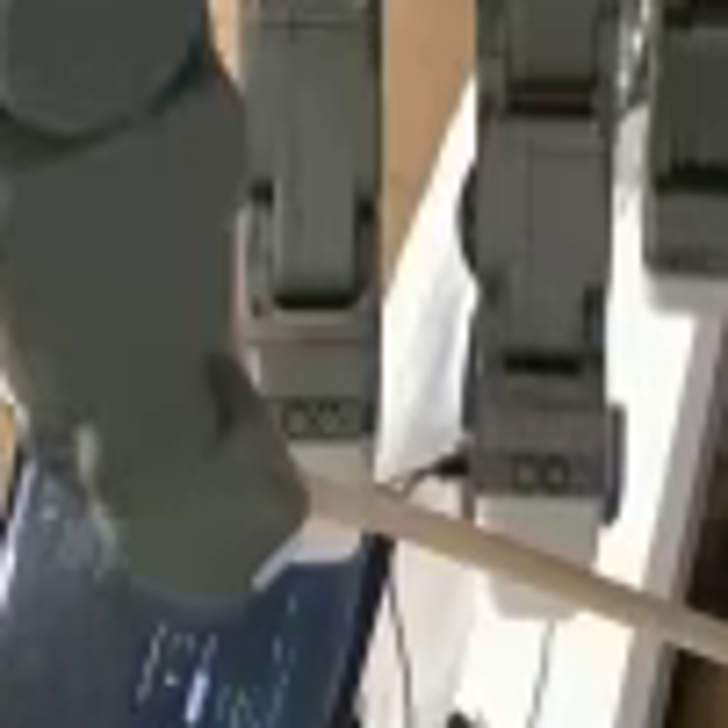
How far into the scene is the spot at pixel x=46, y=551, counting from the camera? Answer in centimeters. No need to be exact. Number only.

88

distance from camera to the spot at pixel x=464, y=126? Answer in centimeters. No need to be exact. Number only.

106

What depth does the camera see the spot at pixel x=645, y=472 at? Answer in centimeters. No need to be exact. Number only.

57

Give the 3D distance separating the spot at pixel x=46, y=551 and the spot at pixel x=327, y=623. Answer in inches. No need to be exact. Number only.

10

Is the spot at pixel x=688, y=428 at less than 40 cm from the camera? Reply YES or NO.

NO

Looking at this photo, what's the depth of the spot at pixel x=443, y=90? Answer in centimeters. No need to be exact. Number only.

265

